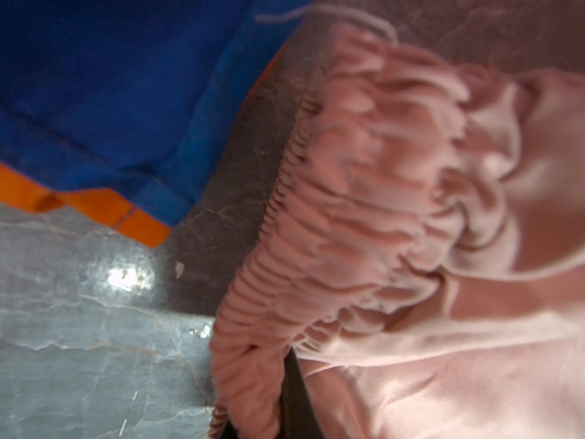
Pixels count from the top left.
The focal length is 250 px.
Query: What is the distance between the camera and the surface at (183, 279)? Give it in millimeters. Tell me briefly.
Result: Roughly 89 mm from the viewpoint.
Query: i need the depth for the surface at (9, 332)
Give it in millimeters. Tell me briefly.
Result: Close to 75 mm.
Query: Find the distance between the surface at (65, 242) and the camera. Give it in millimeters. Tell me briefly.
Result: Depth: 72 mm.
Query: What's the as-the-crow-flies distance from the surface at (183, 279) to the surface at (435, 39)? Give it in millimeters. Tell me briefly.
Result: Around 118 mm.
